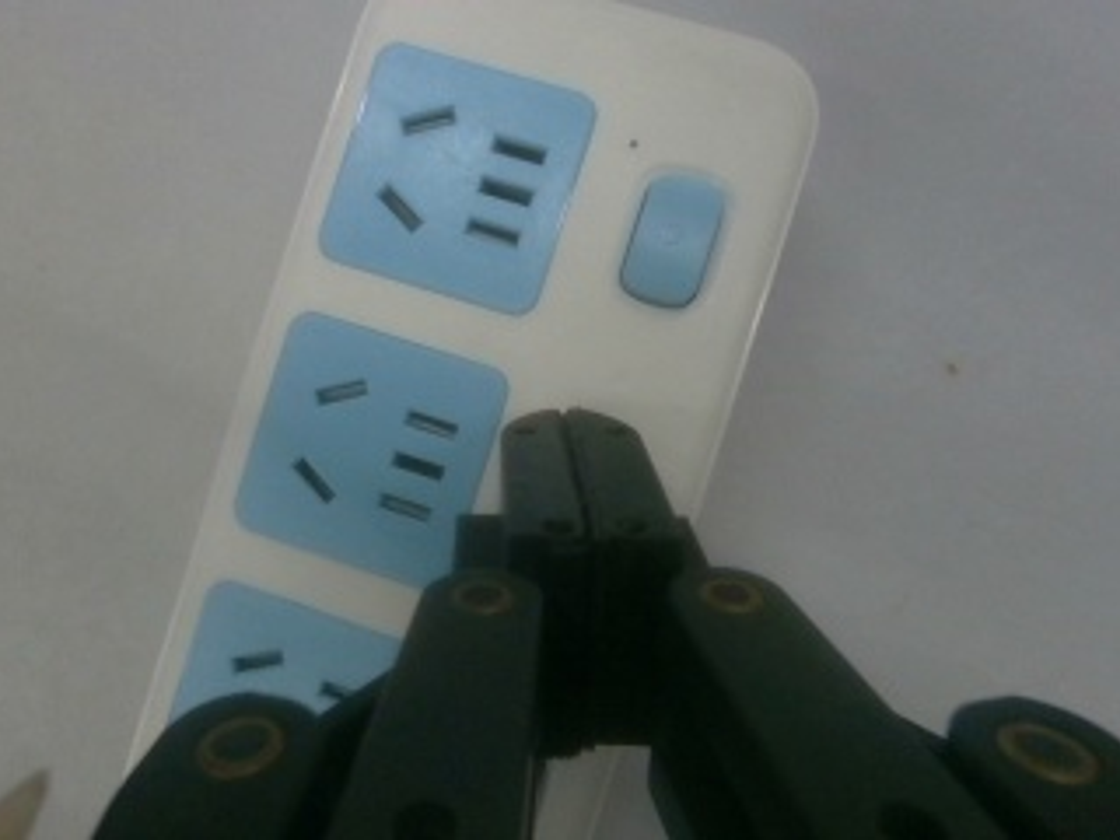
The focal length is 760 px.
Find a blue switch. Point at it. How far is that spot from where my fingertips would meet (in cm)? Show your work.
Where the fingertips would meet: at (555, 463), depth: about 11.2 cm
Blue switch: at (673, 232), depth: about 10.3 cm
Ahead = object depth - fingertip depth = 10.3 - 11.2 = -0.9 cm
Right of the fingertips: about 1.5 cm
Down from the fingertips: about -3.2 cm
Straight-line distance = sqrt(ahead^2 + right^2 + down^2) = sqrt((-0.9)^2 + 1.5^2 + (-3.2)^2) = 3.6 cm
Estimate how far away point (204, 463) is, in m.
0.147
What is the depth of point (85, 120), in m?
0.149
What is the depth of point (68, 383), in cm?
15.0
